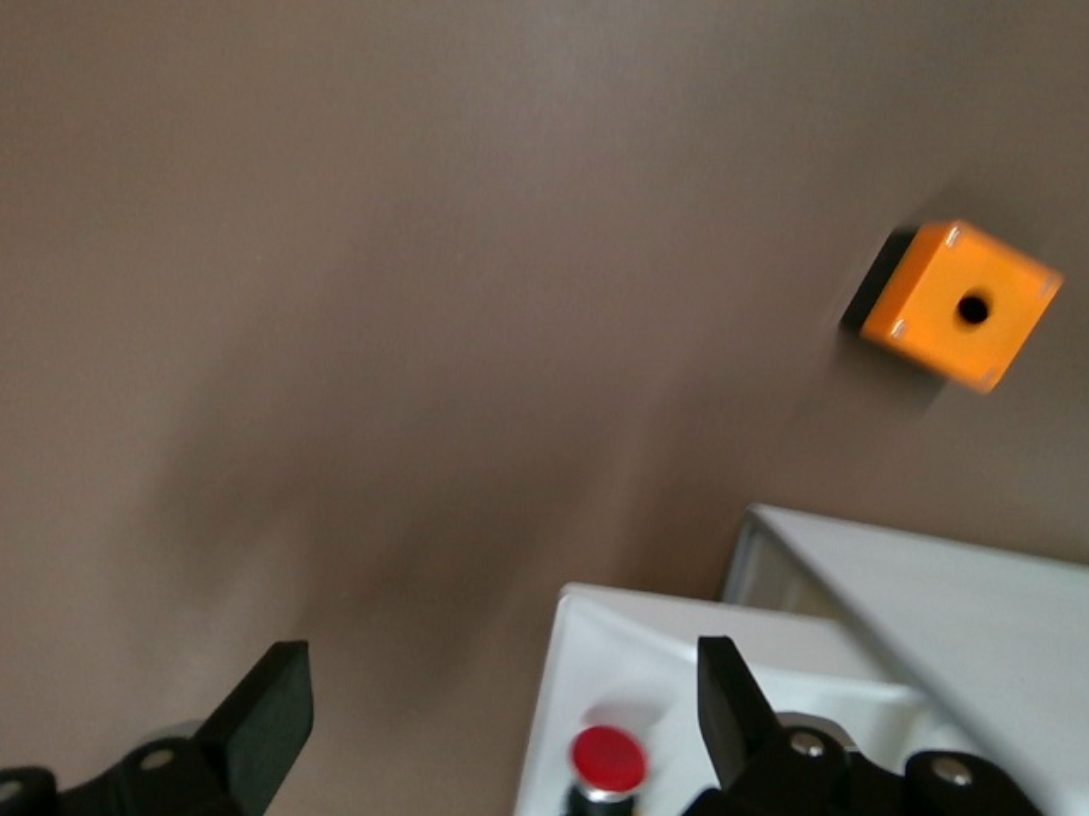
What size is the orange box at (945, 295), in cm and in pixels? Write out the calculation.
Real span ≈ 9.9 cm
Edge pixels: (877, 259), (1025, 339)
Span in pixels = √((1025 - 877)² + (339 - 259)²) = 168 px
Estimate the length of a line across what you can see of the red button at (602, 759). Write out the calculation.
Real span ≈ 3.3 cm
Edge pixels: (572, 759), (645, 759)
Span in pixels = 645 - 572 = 73 px
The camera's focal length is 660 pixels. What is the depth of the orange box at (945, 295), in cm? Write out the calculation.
Depth = focal length × real span / span in pixels = 660 × 9.9 / 168 = 38.9 cm
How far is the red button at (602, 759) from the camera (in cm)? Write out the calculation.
Depth = focal length × real span / span in pixels = 660 × 3.3 / 73 = 29.8 cm
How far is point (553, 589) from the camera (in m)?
0.491
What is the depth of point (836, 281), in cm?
44.3
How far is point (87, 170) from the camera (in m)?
0.412
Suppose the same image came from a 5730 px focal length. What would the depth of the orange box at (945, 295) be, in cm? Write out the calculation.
Depth = focal length × real span / span in pixels = 5730 × 9.9 / 168 = 337.7 cm
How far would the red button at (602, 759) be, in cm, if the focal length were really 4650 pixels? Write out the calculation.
Depth = focal length × real span / span in pixels = 4650 × 3.3 / 73 = 210.2 cm
